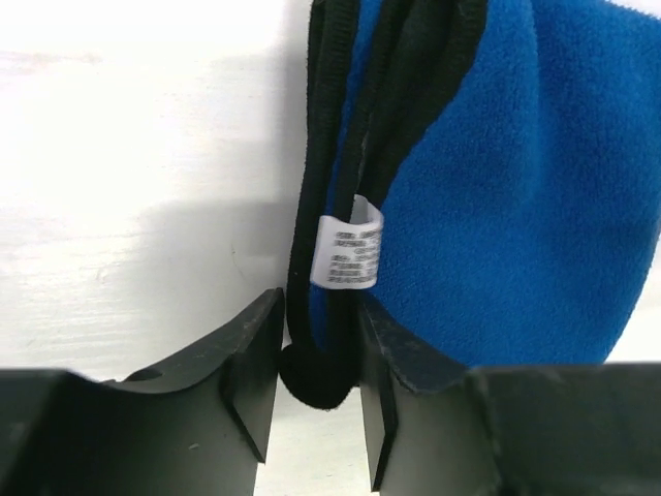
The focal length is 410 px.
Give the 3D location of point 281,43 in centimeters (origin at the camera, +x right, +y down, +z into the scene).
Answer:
(-1.5, -6.2, 11.9)

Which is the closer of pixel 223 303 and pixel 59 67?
pixel 59 67

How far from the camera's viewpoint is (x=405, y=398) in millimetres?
61

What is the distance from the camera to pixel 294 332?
13.8 cm

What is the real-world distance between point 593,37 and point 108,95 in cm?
14.3

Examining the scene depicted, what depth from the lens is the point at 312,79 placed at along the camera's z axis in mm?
117

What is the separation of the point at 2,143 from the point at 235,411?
0.317 feet

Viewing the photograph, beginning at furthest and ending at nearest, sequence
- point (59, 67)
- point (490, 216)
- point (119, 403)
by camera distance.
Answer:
point (490, 216)
point (59, 67)
point (119, 403)

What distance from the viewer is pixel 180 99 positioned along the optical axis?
0.12 m

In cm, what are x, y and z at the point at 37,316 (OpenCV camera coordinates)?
(-9.4, 2.0, 12.7)

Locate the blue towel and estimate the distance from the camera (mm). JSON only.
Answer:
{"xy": [516, 207], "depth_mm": 140}

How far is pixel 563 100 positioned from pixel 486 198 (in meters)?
0.04

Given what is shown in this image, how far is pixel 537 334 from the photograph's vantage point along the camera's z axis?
158 millimetres

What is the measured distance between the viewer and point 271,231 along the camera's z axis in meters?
0.14

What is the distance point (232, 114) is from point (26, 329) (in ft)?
0.31

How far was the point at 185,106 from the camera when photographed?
0.12m

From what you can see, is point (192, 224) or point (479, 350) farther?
point (479, 350)

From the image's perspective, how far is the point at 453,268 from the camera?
14.4 centimetres
